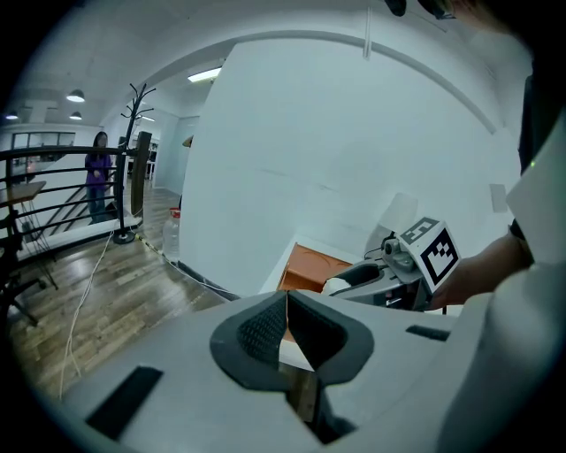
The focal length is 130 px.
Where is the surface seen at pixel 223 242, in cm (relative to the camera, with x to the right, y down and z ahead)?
(-43.3, 12.8, 90.8)

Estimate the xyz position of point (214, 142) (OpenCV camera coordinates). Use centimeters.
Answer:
(-47.0, -56.0, 76.7)

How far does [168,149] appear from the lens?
10.781 feet

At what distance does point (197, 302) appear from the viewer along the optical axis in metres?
0.889

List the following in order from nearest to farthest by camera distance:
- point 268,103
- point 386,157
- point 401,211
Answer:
1. point 401,211
2. point 386,157
3. point 268,103

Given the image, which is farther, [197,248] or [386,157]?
[197,248]

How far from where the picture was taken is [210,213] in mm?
883

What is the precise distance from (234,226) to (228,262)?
0.958ft

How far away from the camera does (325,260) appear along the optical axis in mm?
370

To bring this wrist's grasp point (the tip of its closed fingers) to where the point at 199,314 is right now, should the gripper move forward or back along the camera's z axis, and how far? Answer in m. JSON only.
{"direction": "back", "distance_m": 0.049}

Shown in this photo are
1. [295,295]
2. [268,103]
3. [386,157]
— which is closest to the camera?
[295,295]

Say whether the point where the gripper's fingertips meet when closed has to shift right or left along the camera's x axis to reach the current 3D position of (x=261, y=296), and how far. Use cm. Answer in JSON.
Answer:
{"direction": "left", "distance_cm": 2.5}

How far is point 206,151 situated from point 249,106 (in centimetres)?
42.2

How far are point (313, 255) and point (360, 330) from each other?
34.1 cm

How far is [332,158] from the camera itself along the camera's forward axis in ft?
2.061

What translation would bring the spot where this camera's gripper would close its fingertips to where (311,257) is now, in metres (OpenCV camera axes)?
(0.071, 0.037, 0.257)

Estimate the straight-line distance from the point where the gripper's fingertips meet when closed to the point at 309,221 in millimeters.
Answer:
635

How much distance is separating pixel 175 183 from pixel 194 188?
389.7cm

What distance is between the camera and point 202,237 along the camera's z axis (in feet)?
3.124

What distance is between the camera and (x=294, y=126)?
0.636m

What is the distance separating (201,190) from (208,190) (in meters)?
0.073

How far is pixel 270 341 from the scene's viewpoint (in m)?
0.074

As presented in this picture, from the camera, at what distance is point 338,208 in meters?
0.674

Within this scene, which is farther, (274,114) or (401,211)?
(274,114)

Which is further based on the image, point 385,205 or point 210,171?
point 210,171

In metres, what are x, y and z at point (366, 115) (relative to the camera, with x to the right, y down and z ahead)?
(0.444, -0.588, 0.526)

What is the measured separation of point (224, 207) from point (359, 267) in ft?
2.780
